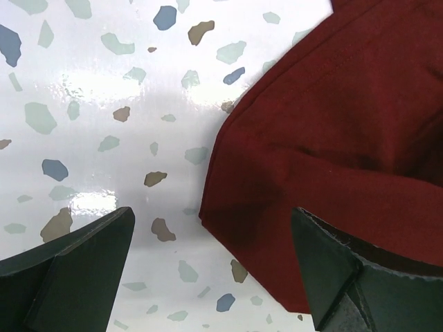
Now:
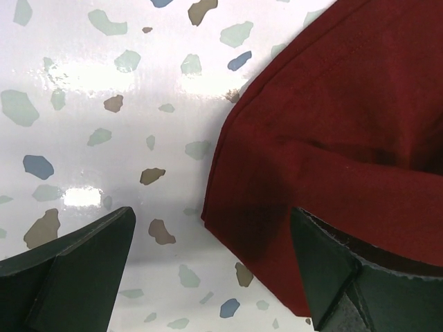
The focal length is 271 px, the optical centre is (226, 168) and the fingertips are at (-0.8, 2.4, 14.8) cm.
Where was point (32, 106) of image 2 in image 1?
[51, 116]
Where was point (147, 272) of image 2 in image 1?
[149, 266]
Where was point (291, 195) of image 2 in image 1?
[280, 197]
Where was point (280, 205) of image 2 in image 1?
[271, 206]
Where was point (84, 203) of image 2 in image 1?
[94, 203]
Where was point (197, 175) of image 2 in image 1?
[195, 178]
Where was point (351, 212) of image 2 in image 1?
[338, 214]
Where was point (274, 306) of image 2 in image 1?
[267, 302]
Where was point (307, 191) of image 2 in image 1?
[294, 193]
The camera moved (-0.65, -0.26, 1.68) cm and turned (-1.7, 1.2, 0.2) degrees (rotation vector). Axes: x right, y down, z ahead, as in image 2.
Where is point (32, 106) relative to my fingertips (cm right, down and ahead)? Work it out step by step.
Match in image 1: (51, 116)
Lens distortion: small
Without the rotation = (51, 116) rotated by (1.7, -1.2, -0.2) degrees = (42, 107)
Shift in x = 42 - 32 = 10 px
Pixels from centre = 42 - 226 = -184 px
Depth = (focal length × move right - pixels from centre × move ahead) / shift = (271 × (-0.65) - (-184) × 1.68) / 10 = (-176.15 - (-309.12)) / 10 = 132.97 / 10 = 13.3 cm
Right of the camera = (x - centre x) × depth / focal length = (32 - 226) × 13.3 / 271 = -9.5 cm
Down from the camera = (y - centre y) × depth / focal length = (106 - 168) × 13.3 / 271 = -3.0 cm
Offset = (right, down, depth) - fingertips = (-9.5, -3.0, 13.3) - (-0.8, 2.4, 14.8) = (-8.7, -5.4, -1.5) cm
Between the fingers? no
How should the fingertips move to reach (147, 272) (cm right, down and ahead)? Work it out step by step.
Match in image 1: (149, 266)
Lens distortion: small
Without the rotation = (149, 266) rotated by (1.7, -1.2, -0.2) degrees = (144, 258)
Shift in y = 258 - 272 = -14 px
Pixels from centre = 258 - 168 = 90 px
Depth = (focal length × move down - pixels from centre × move ahead) / shift = (271 × (-0.26) - 90 × 1.68) / (-14) = (-70.46 - 151.2) / (-14) = -221.66 / (-14) = 15.8 cm
Right of the camera = (x - centre x) × depth / focal length = (147 - 226) × 15.8 / 271 = -4.6 cm
Down from the camera = (y - centre y) × depth / focal length = (272 - 168) × 15.8 / 271 = 6.1 cm
Offset = (right, down, depth) - fingertips = (-4.6, 6.1, 15.8) - (-0.8, 2.4, 14.8) = (-3.8, 3.7, 1.0) cm
Between the fingers? no
